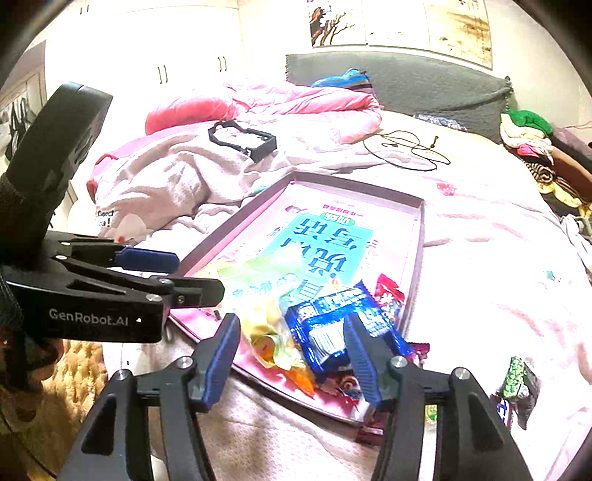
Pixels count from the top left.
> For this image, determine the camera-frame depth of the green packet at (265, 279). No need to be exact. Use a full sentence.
The green packet at (265, 279) appears at a camera distance of 18 cm.
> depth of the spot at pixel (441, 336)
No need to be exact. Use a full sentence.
Seen from the camera, the spot at pixel (441, 336) lies at a depth of 17 cm.
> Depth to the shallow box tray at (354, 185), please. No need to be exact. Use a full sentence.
The shallow box tray at (354, 185) lies at roughly 34 cm from the camera.
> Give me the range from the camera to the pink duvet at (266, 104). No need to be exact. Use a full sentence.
From the viewpoint of this photo, the pink duvet at (266, 104) is 76 cm away.
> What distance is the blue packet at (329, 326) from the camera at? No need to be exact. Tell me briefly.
The depth of the blue packet at (329, 326) is 14 cm.
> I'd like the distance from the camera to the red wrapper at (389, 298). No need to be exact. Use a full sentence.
In camera coordinates, the red wrapper at (389, 298) has a depth of 17 cm.
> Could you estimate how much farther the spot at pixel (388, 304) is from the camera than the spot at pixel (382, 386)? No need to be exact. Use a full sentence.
Depth-wise, the spot at pixel (388, 304) exceeds the spot at pixel (382, 386) by 10 cm.
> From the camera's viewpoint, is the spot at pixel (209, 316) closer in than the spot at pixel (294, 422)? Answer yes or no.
No
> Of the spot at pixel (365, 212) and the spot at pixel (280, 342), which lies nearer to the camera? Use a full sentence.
Comparing the spot at pixel (365, 212) with the spot at pixel (280, 342), the nearer to the camera is the spot at pixel (280, 342).
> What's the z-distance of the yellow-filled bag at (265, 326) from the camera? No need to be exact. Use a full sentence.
The estimated depth of the yellow-filled bag at (265, 326) from the camera is 15 cm.
